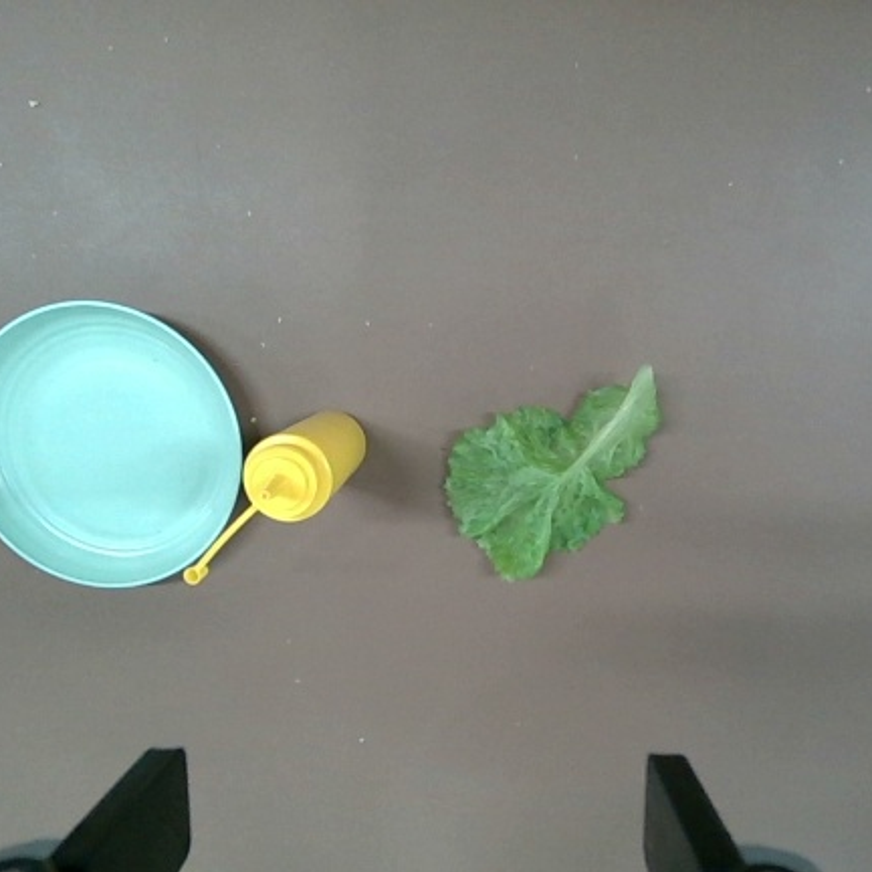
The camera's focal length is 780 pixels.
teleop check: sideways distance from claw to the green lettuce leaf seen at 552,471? 7 centimeters right
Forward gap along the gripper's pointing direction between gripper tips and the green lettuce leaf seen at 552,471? about 38 centimeters
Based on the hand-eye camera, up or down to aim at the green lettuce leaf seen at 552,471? up
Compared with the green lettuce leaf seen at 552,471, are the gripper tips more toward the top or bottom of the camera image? bottom
